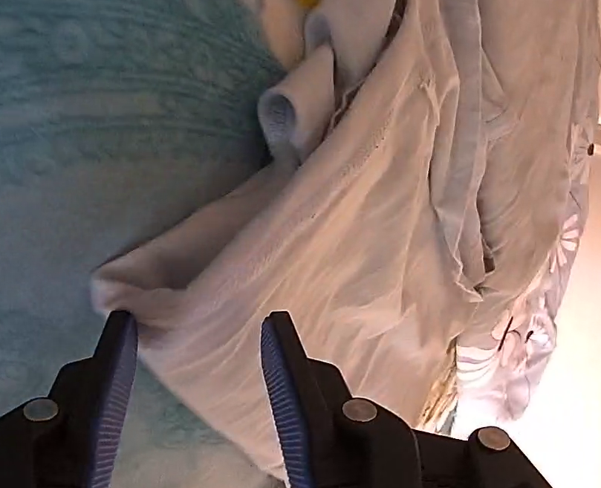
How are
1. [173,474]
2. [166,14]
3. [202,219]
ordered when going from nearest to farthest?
[166,14] < [202,219] < [173,474]

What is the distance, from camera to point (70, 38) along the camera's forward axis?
0.084 m

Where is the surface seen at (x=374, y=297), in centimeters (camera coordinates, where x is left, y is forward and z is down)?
(-3.7, 22.6, 2.7)

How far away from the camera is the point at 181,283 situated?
0.134m

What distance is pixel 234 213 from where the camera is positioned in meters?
0.146

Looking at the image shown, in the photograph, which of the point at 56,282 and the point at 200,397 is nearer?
the point at 56,282

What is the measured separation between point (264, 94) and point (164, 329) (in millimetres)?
80

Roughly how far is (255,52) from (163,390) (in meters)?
0.125

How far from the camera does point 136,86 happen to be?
105mm

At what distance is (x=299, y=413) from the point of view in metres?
0.087

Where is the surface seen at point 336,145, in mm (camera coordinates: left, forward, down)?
(-12, 147, -31)

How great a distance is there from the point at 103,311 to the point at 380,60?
13.2 cm

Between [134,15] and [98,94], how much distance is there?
2.2 centimetres

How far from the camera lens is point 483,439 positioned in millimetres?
78

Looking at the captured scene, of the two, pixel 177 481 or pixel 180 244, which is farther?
pixel 177 481

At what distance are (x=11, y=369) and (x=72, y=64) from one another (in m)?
0.082

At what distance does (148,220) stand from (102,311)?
1.17 inches

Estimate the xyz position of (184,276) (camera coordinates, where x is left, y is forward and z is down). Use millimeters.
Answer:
(35, 135, 10)

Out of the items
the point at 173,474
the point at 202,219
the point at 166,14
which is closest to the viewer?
the point at 166,14

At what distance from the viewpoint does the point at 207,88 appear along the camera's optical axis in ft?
0.410

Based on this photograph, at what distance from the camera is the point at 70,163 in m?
0.098

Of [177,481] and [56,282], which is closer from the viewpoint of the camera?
[56,282]

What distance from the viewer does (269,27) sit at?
0.138 meters
